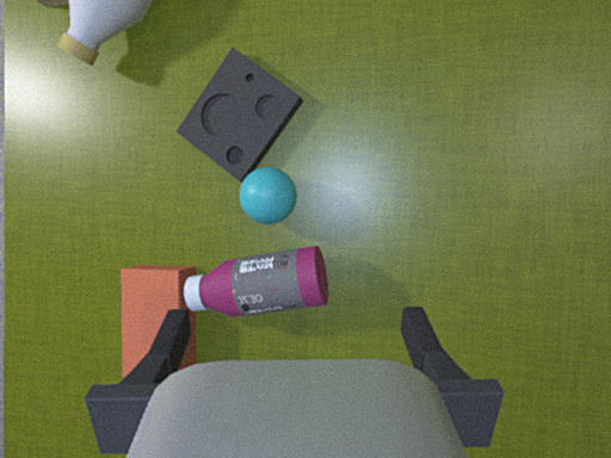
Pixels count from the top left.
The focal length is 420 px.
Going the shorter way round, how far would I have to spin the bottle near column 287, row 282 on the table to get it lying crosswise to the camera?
Around 10°
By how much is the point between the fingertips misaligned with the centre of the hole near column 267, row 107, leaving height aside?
Around 6 inches
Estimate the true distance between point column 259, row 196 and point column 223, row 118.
Around 4 inches
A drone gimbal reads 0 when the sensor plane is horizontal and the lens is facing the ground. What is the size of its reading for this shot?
Around 12°
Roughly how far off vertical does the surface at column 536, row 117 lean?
Around 90°
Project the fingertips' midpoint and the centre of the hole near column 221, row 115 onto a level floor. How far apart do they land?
Around 7 inches
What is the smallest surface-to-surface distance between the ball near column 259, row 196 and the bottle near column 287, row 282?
Around 1 inch
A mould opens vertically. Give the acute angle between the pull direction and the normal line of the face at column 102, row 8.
Around 52°
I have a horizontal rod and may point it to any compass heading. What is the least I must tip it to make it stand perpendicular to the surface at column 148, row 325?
Around 90°
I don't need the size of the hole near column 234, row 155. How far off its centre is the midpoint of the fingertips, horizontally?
Around 5 inches
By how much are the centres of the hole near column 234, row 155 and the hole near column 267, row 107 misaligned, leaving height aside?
Around 2 inches
